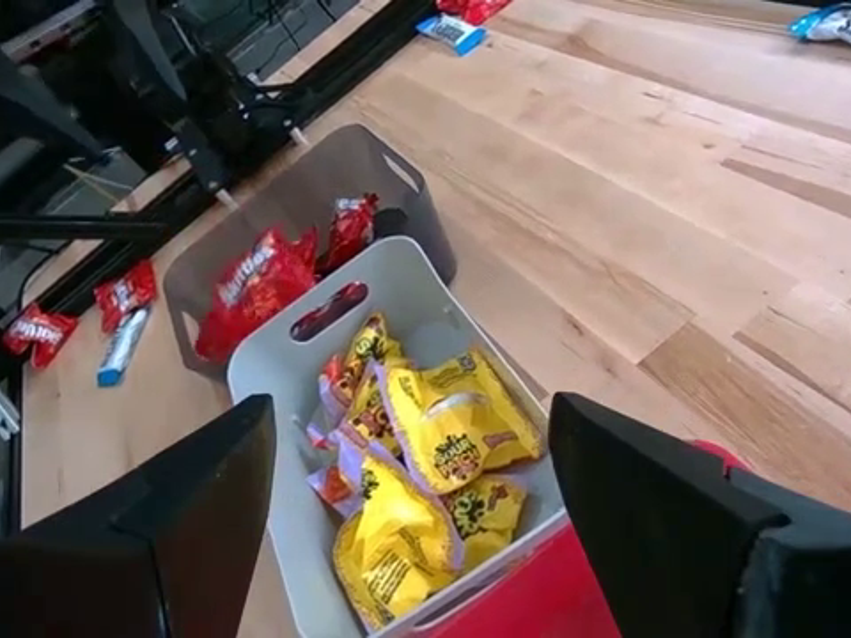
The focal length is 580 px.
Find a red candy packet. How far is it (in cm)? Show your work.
Location: (41, 330)
Endpoints: (18, 316), (60, 347)
Apparent span = √((60 - 18)² + (347 - 316)²) = 52 px
Physical span ≈ 5.7 cm
Depth = focal length × physical span / apparent span = 580 × 5.7 / 52 = 63.6 cm
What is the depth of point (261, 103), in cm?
65.1
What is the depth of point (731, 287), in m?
0.312
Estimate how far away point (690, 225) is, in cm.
34.5
